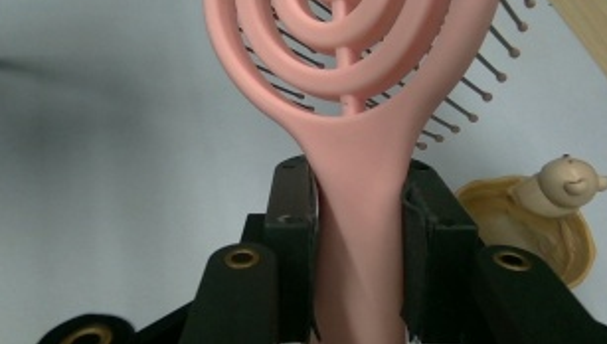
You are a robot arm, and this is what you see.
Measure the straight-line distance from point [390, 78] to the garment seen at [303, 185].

The camera can't see the garment from here.

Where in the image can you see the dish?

[530, 218]

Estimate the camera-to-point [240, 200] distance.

It's about 12.0 inches away.

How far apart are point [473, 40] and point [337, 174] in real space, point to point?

Somewhere around 1.4 inches.

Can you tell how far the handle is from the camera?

That's 3.4 inches.

